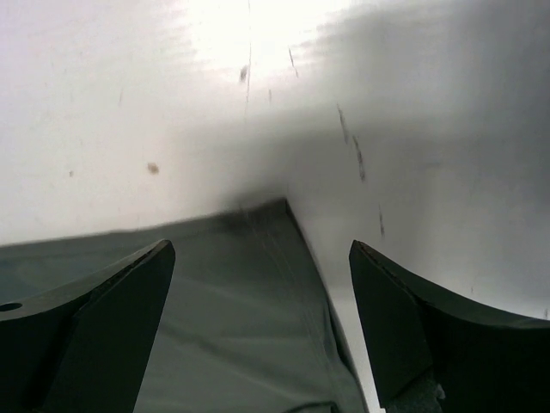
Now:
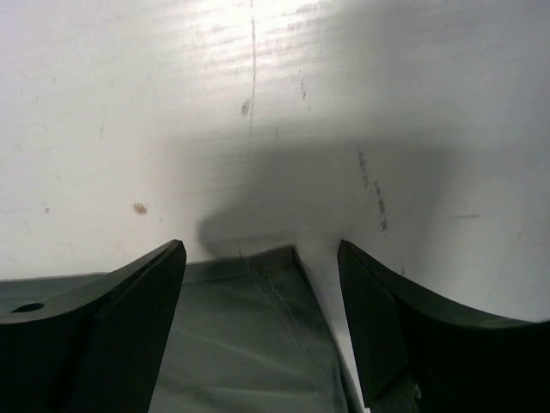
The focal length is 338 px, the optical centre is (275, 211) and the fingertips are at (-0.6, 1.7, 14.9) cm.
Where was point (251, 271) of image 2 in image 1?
[250, 220]
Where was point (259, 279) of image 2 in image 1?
[257, 228]
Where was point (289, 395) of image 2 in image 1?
[285, 341]
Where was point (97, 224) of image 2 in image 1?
[115, 185]
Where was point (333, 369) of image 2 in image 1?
[323, 313]
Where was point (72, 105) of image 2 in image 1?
[95, 77]
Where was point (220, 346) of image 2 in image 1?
[222, 294]
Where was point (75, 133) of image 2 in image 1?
[97, 103]
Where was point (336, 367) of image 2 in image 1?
[326, 311]
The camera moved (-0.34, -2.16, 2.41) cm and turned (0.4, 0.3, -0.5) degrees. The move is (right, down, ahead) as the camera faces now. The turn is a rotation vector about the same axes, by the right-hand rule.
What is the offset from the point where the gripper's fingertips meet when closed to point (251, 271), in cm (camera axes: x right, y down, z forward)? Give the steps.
In image 1: (250, 220)
Lens distortion: small
With the camera's turn undone = (250, 220) rotated by (-0.4, -0.3, 0.5) degrees = (248, 222)
Shift in y = 222 - 271 = -49 px
Pixels from centre = 222 - 211 = 11 px
Depth = (focal length * move down - pixels from centre * move ahead) / shift = (338 * (-2.16) - 11 * 2.41) / (-49) = (-730.08 - 26.51) / (-49) = -756.59 / (-49) = 15.4 cm
Right of the camera = (x - centre x) * depth / focal length = (251 - 275) * 15.4 / 338 = -1.1 cm
Down from the camera = (y - centre y) * depth / focal length = (271 - 211) * 15.4 / 338 = 2.7 cm
Offset = (right, down, depth) - fingertips = (-1.1, 2.7, 15.4) - (-0.6, 1.7, 14.9) = (-0.5, 1.0, 0.5) cm
Between the fingers? maybe
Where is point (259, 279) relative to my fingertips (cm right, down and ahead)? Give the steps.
In image 1: (257, 228)
Lens distortion: small
With the camera's turn undone = (257, 228) rotated by (-0.4, -0.3, 0.5) degrees = (255, 230)
Shift in y = 230 - 279 = -49 px
Pixels from centre = 230 - 211 = 19 px
Depth = (focal length * move down - pixels from centre * move ahead) / shift = (338 * (-2.16) - 19 * 2.41) / (-49) = (-730.08 - 45.79) / (-49) = -775.87 / (-49) = 15.8 cm
Right of the camera = (x - centre x) * depth / focal length = (259 - 275) * 15.8 / 338 = -0.7 cm
Down from the camera = (y - centre y) * depth / focal length = (279 - 211) * 15.8 / 338 = 3.2 cm
Offset = (right, down, depth) - fingertips = (-0.7, 3.2, 15.8) - (-0.6, 1.7, 14.9) = (-0.1, 1.5, 0.9) cm
Between the fingers? maybe
